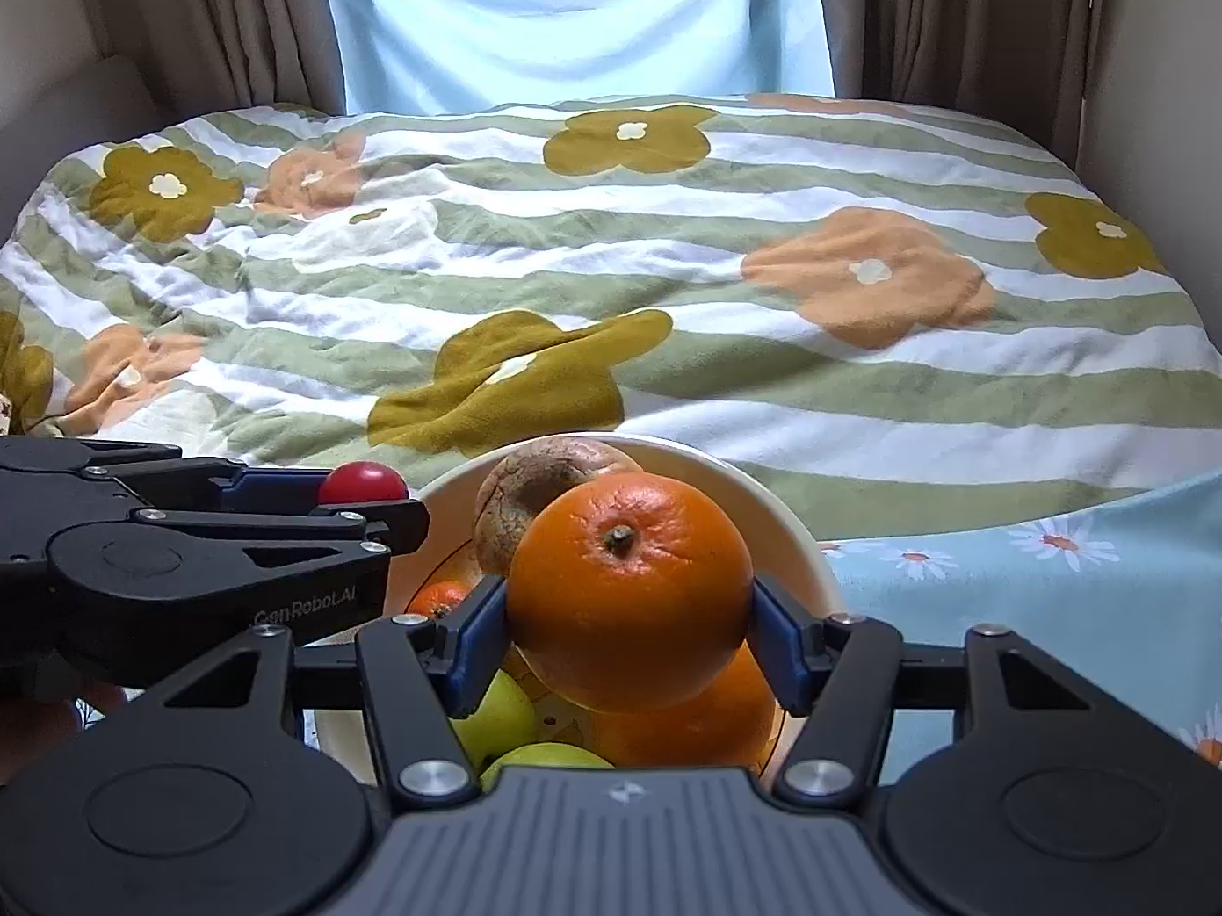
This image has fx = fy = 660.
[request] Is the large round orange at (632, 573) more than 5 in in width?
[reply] No.
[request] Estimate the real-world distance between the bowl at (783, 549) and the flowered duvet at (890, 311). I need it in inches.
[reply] 18.7
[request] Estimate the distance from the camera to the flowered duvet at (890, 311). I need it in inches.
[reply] 24.8
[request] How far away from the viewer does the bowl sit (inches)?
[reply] 9.6
